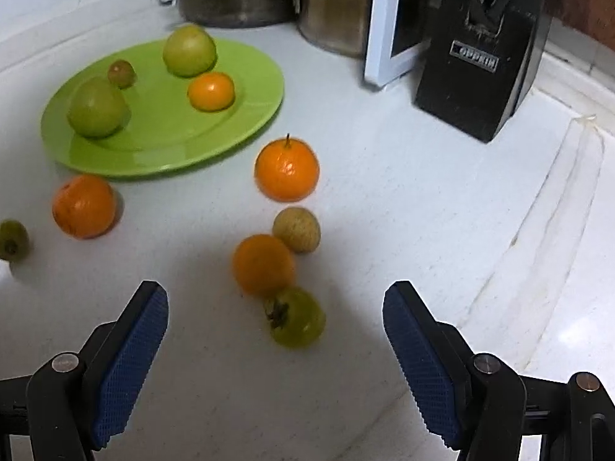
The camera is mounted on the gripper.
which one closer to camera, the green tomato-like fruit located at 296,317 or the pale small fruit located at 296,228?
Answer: green tomato-like fruit
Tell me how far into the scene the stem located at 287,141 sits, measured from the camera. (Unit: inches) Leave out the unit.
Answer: 9.1
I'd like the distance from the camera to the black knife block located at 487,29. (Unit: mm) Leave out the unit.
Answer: 249
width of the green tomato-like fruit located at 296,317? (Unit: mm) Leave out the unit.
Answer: 26
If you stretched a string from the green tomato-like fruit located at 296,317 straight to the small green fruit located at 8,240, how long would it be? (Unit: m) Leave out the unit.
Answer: 0.181
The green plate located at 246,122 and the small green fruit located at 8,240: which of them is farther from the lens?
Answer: green plate
